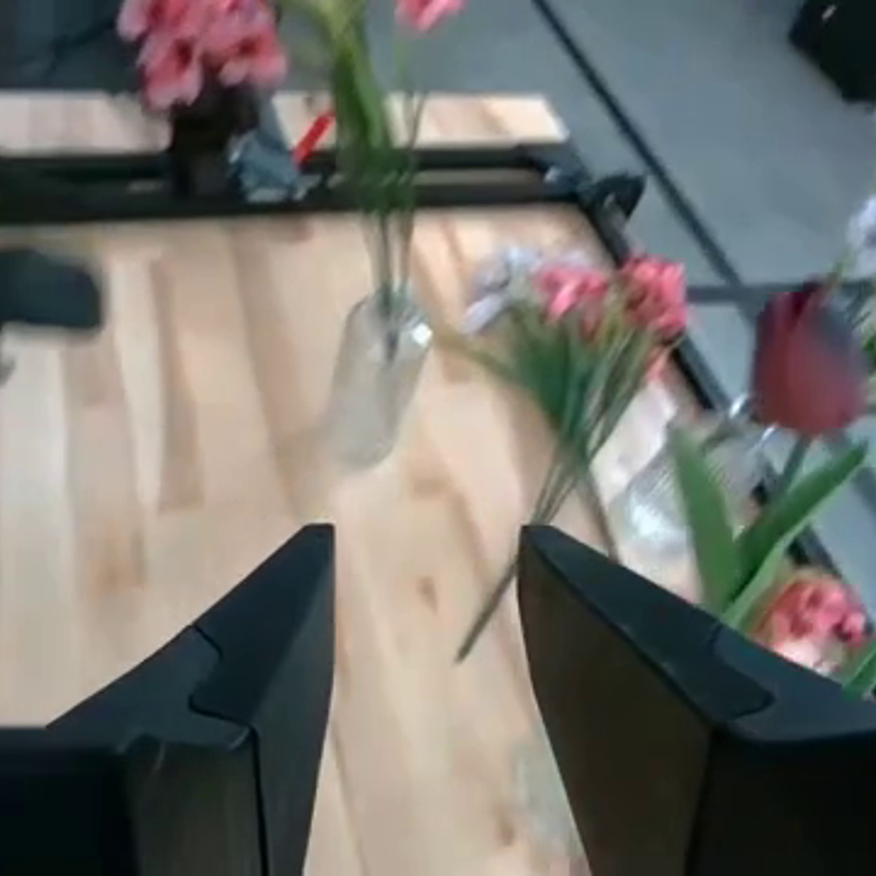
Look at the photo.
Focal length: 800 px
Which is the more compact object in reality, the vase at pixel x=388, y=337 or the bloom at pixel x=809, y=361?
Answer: bloom
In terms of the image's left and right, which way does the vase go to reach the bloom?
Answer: right
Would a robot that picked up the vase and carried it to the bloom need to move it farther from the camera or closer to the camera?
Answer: closer
